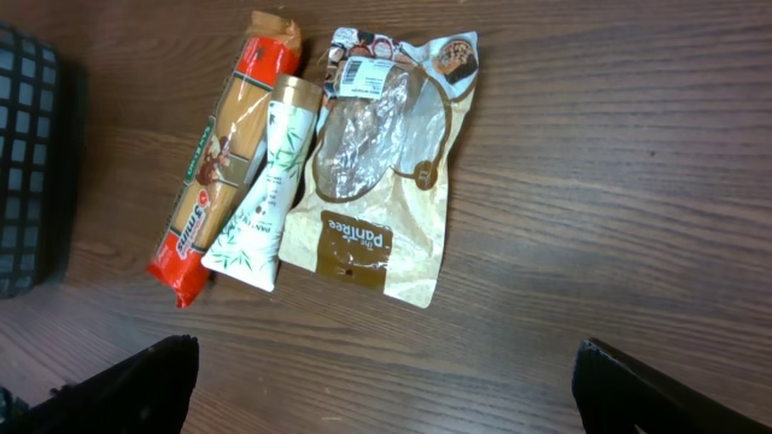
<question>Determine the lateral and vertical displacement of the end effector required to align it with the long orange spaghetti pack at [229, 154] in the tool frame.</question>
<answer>left: 5.6 inches, down: 1.1 inches</answer>
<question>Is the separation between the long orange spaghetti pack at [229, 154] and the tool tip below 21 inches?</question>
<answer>yes</answer>
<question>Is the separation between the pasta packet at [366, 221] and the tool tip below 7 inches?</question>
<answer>no</answer>
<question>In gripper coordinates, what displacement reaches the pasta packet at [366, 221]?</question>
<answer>left: 0.6 inches, down: 3.0 inches, forward: 9.4 inches</answer>
